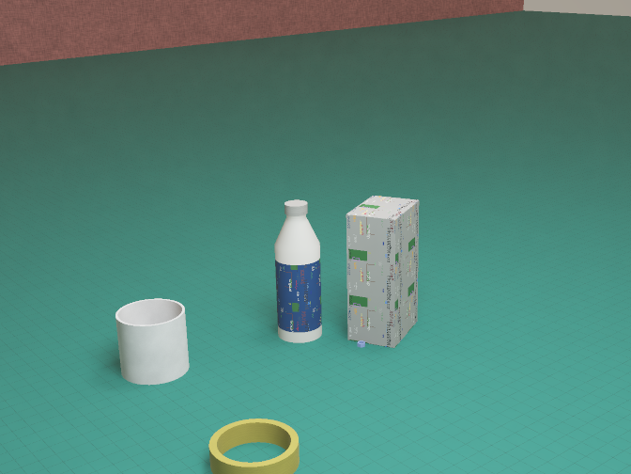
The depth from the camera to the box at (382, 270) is 113 centimeters.
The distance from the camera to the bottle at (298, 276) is 115 centimeters.
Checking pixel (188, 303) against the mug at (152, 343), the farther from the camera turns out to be pixel (188, 303).
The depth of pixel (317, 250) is 115 centimeters.
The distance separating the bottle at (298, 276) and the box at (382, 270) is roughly 11 centimeters.
